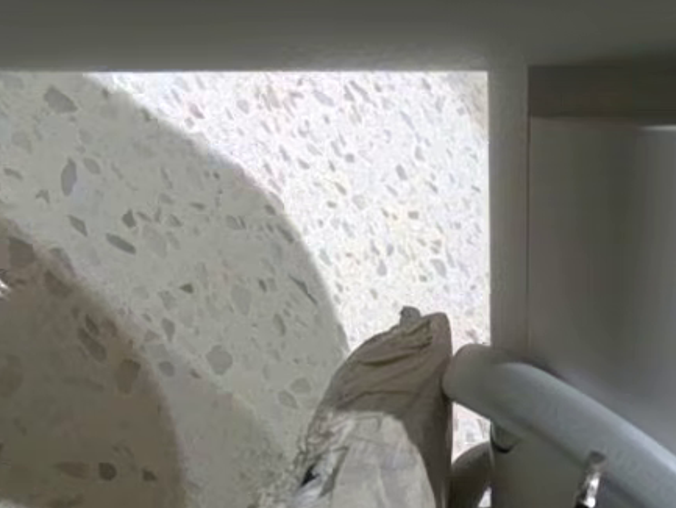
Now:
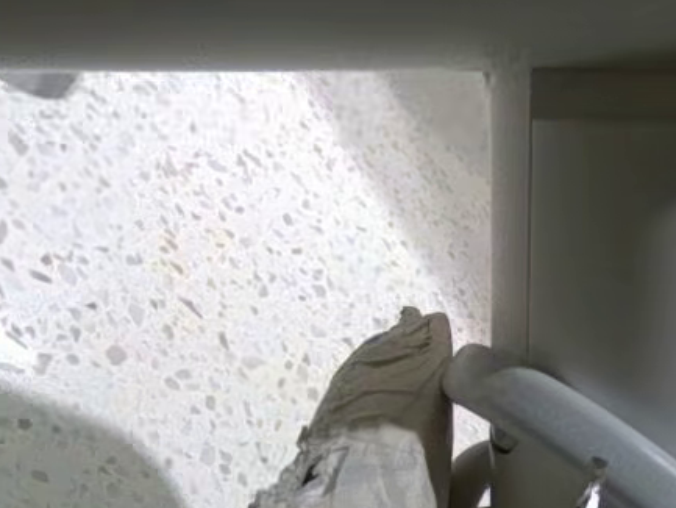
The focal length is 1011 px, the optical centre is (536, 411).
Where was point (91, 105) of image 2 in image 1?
hidden
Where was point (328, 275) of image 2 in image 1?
[448, 249]
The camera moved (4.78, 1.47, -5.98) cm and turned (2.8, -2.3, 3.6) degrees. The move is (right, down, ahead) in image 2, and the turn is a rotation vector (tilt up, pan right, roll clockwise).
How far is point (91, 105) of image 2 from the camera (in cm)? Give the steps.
In image 1: hidden, so can't triangulate
Estimated depth: about 24.4 cm
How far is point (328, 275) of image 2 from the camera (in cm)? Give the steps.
In image 1: (448, 249)
Lens distortion: small
With the camera's turn undone = (448, 249) rotated by (-2.8, 2.3, -3.6) degrees = (481, 304)
Parallax in x = 481 - 328 = 153 px
Pixels from centre = 481 - 536 = -55 px
Depth = (focal length * move right - pixels from centre * move ahead) / parallax = (1011 * 4.78 - (-55) * (-5.98)) / 153 = (4832.58 - 328.9) / 153 = 4503.68 / 153 = 29.4 cm
